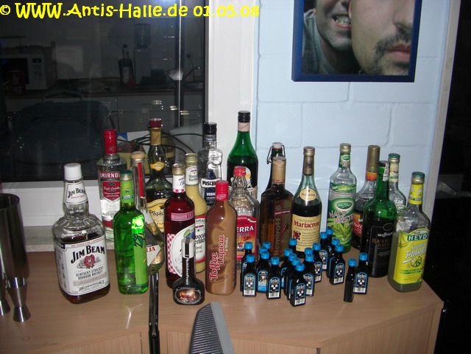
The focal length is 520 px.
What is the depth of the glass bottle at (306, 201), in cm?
137.8
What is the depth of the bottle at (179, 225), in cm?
124.4
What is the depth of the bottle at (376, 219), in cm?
127.9
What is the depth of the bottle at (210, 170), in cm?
146.1
